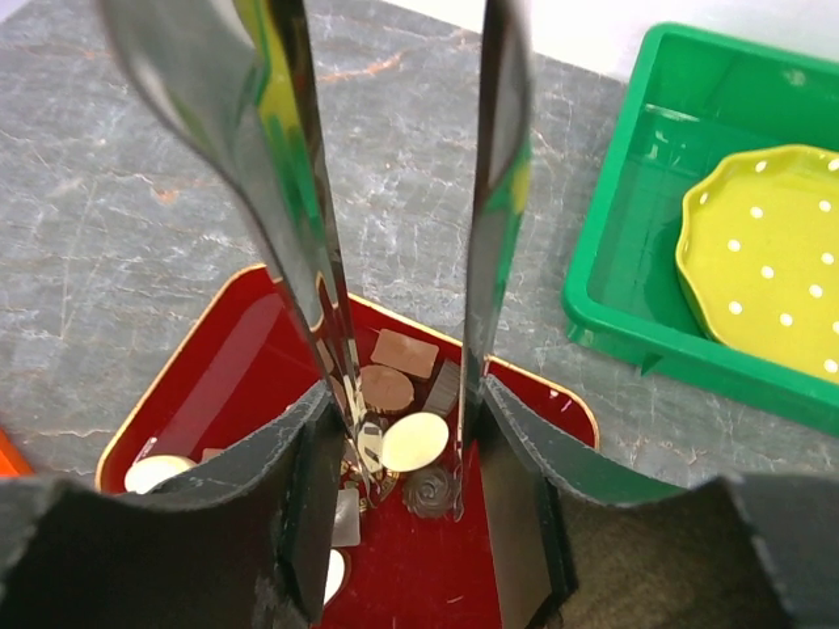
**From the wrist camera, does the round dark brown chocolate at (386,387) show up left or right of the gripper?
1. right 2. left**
2. left

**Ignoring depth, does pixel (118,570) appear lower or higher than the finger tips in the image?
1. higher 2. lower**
2. lower

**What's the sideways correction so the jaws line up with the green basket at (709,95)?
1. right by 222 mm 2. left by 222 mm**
1. right by 222 mm

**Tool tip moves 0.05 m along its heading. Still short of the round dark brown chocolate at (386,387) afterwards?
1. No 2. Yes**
2. Yes

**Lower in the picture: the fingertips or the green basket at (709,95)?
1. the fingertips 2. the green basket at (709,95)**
1. the fingertips

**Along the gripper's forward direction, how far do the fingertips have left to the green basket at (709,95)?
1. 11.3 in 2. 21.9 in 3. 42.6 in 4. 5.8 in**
1. 11.3 in

